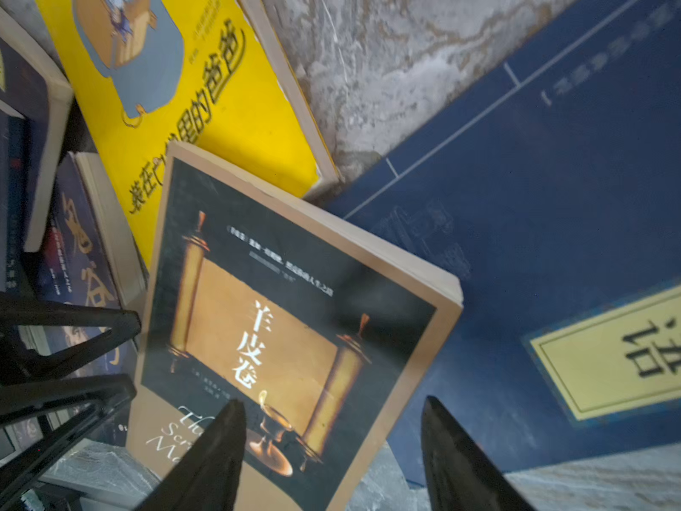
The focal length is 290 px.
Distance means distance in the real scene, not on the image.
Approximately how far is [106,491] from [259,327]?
325 mm

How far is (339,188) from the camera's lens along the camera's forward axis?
14.2 cm

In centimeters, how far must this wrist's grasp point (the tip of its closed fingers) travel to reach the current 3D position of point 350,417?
4.1

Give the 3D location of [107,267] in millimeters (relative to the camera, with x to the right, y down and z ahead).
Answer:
(-167, 8, 201)

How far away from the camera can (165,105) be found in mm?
161

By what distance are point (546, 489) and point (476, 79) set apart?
0.544ft

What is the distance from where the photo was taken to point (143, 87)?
0.166 m

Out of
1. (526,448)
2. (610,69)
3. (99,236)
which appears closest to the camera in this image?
(610,69)

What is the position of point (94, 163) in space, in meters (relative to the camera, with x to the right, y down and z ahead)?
(-0.174, -0.061, 0.198)

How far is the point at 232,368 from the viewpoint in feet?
0.505

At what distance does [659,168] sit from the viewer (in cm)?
9.0

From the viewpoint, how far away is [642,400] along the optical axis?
10.6 cm

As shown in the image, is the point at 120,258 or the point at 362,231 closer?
the point at 362,231

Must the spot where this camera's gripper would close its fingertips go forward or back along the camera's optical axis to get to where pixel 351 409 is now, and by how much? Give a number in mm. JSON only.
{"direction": "forward", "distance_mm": 35}

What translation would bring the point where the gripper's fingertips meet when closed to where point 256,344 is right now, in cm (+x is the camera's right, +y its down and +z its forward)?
(-4.1, -0.8, 4.8)

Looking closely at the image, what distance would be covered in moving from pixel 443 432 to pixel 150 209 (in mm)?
196

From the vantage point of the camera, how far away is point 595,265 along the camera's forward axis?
0.101 metres

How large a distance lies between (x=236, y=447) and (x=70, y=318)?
0.149m

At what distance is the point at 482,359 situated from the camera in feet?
0.400

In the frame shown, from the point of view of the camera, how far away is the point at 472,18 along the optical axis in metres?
0.111

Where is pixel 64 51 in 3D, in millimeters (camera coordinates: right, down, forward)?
(-188, -130, 190)

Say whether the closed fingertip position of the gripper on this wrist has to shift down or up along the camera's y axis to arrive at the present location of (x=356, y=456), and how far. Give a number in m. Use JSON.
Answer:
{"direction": "down", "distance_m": 0.039}

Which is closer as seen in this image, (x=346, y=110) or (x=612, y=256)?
(x=612, y=256)

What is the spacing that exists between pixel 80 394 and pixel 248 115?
0.493 ft

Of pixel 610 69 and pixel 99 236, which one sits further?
pixel 99 236

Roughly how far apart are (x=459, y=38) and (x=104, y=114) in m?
0.215

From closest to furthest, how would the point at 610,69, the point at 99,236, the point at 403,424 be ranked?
the point at 610,69 < the point at 403,424 < the point at 99,236
